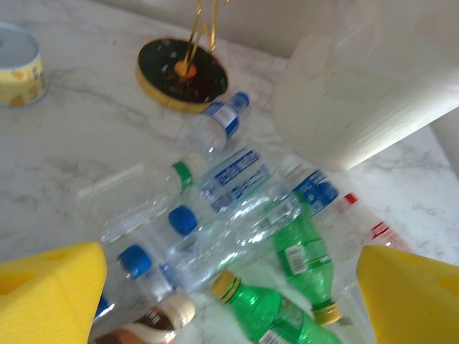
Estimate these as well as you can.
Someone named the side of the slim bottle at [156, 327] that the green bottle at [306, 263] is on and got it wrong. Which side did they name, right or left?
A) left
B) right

A) left

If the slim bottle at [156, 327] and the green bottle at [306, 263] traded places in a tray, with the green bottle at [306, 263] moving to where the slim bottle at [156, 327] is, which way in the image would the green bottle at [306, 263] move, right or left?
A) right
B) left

B) left

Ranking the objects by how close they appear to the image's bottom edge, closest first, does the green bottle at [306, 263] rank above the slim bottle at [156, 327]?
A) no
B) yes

A) no

